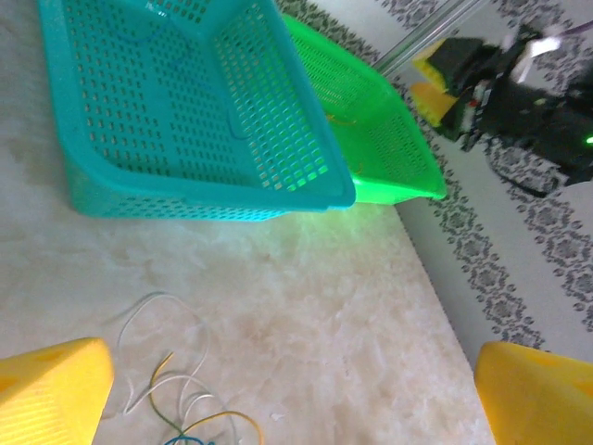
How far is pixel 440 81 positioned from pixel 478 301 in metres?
0.47

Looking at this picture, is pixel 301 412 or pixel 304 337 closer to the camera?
pixel 301 412

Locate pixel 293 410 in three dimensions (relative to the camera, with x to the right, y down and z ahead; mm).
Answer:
(3, 166, 326)

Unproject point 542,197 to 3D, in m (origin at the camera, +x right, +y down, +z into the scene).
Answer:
(0.426, -0.047, 0.610)

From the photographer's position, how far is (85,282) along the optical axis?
0.25 metres

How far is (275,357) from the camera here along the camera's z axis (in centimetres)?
33.9

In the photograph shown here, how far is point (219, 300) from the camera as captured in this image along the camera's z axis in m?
0.32

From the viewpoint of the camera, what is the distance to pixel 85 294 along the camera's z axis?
250 mm

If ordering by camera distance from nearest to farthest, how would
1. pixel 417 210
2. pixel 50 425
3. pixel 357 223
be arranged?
pixel 50 425 → pixel 357 223 → pixel 417 210

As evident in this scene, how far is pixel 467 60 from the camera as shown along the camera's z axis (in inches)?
14.13

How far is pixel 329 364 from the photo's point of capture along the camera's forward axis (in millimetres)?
383

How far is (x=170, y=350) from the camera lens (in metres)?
0.27

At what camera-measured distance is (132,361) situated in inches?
9.90

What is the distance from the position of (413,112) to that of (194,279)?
627mm

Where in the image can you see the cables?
(182, 435)

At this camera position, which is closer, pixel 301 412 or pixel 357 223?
pixel 301 412

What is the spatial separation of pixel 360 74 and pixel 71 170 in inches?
20.88

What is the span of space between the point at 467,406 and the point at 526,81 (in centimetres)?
54.7

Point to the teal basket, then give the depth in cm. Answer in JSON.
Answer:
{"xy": [185, 199], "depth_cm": 21.4}
